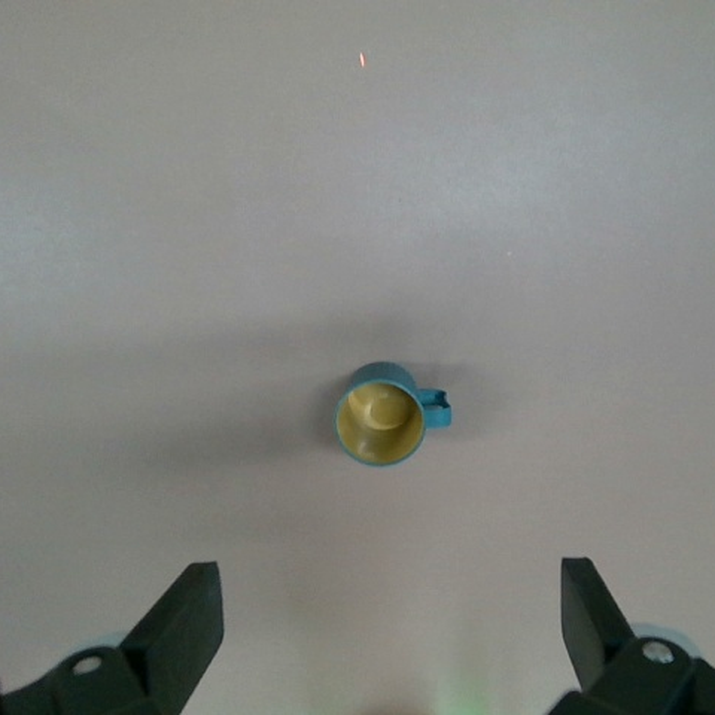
tool tip to the handle (inches) = 14
the mug forward distance from tips along the gripper's axis (inches) = 17
the mug lateral side vs the fingertips = left
